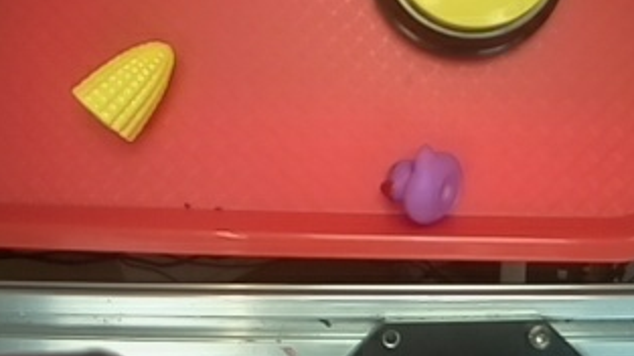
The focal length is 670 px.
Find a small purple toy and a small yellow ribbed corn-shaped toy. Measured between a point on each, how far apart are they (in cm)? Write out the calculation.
Small purple toy: pixel (428, 185), depth ≈ 27.4 cm
Small yellow ribbed corn-shaped toy: pixel (126, 90), depth ≈ 26.8 cm
Offset in the image plane ≈ 12.8 cm
Depth offset = 27.4 − 26.8 = 0.6 cm
Straight-line distance = √(offset in the image plane² + depth offset²) = √(12.8² + 0.6²) = 12.8 cm
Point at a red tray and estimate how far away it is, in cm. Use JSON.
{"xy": [264, 174], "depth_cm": 29.1}
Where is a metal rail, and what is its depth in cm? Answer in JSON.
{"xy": [242, 318], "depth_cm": 28.3}
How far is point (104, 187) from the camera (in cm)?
28.8
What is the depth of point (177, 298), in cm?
28.0
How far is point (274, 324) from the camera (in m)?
0.284
